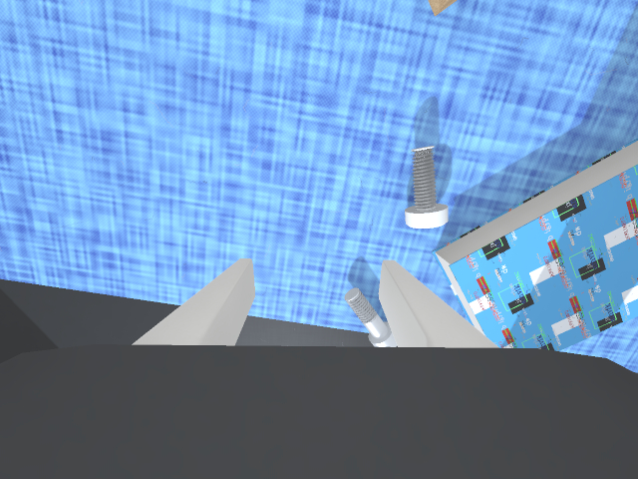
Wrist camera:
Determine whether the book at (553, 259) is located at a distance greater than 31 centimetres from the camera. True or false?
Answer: false
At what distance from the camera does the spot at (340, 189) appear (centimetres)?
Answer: 20.1 centimetres
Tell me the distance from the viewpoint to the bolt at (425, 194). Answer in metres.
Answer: 0.182 metres
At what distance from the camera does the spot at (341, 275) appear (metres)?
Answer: 0.224 metres
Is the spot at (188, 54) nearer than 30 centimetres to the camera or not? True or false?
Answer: true
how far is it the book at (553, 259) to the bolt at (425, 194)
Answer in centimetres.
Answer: 10.9 centimetres
